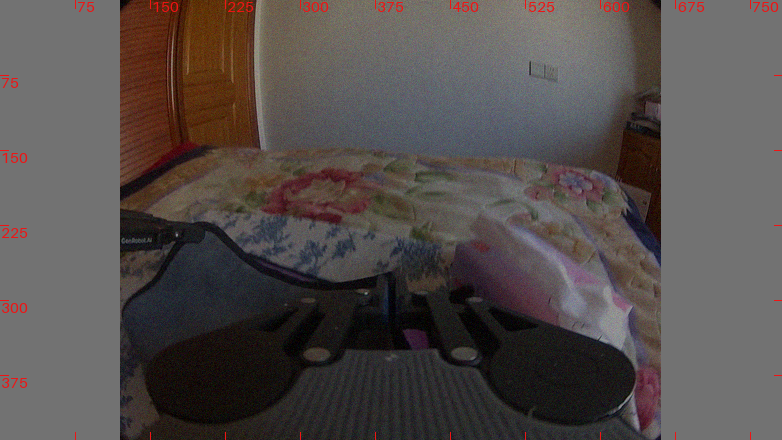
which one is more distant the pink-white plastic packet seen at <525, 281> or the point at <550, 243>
The point at <550, 243>
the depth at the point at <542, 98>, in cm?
About 107.3 cm
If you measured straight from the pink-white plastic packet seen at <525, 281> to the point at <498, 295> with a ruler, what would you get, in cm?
About 2.6 cm
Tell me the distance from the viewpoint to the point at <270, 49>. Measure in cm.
About 136.7 cm
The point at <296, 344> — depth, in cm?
About 6.4 cm
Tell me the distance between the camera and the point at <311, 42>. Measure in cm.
About 128.2 cm
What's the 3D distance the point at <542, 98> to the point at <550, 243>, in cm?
About 118.5 cm
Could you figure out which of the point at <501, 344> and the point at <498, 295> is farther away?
The point at <498, 295>
